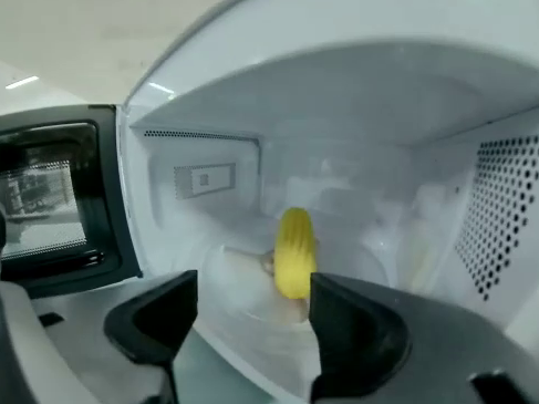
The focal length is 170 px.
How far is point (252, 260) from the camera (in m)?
0.210
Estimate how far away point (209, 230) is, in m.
0.270
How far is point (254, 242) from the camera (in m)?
0.252
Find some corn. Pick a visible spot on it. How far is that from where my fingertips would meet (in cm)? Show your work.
Where the fingertips would meet: at (242, 265), depth: about 10.7 cm
Corn: at (294, 252), depth: about 16.7 cm
Forward = object depth - fingertip depth = 16.7 - 10.7 = 6.0 cm
Right of the fingertips: about 5.1 cm
Down from the fingertips: about 1.7 cm
Distance = sqrt(forward^2 + right^2 + down^2) = sqrt(6.0^2 + 5.1^2 + 1.7^2) = 8.1 cm
